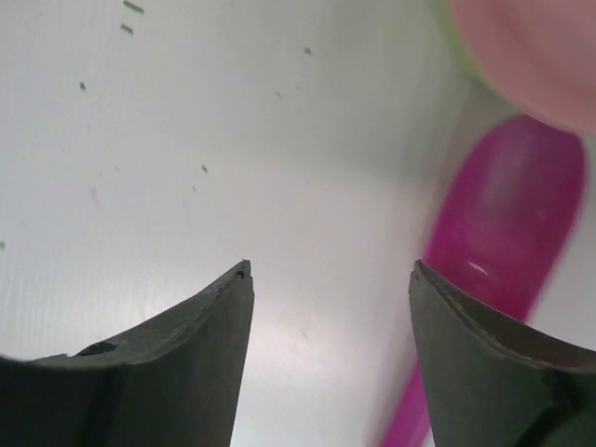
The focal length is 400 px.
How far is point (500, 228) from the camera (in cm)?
22.5
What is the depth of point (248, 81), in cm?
21.4
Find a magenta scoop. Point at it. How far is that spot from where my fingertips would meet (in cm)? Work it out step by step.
Where the fingertips would meet: at (332, 269), depth ≈ 14.9 cm
Magenta scoop: at (509, 207), depth ≈ 22.2 cm
Forward = object depth − fingertip depth = 22.2 − 14.9 = 7.3 cm
Right of the fingertips ≈ 9.8 cm
Down from the fingertips ≈ -2.6 cm
Total distance = √(forward² + right² + down²) = √(7.3² + 9.8² + (-2.6)²) = 12.5 cm
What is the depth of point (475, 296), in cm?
23.2
